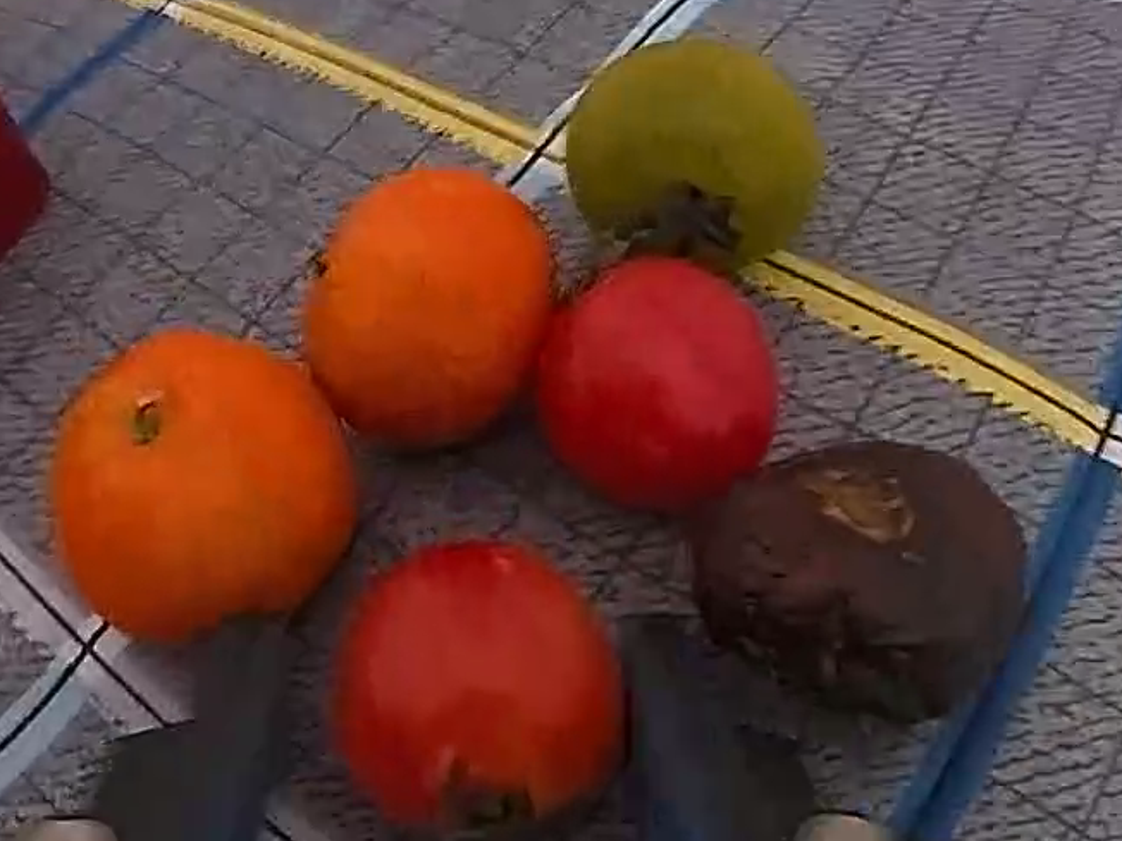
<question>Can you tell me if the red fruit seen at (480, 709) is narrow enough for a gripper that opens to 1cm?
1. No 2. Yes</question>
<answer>1</answer>
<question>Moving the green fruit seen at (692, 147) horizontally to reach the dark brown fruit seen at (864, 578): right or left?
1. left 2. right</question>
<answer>2</answer>
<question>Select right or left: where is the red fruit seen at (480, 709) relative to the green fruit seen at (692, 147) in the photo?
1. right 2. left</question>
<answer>2</answer>
